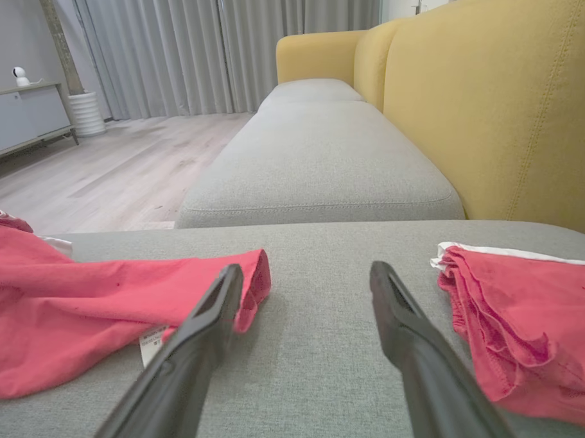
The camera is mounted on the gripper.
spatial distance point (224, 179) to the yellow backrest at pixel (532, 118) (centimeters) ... 52.1
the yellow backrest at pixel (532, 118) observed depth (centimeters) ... 44.5
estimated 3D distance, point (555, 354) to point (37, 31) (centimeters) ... 383.7
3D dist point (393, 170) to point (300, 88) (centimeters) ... 155.1
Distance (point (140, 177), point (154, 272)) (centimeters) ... 177.4
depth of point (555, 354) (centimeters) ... 14.9
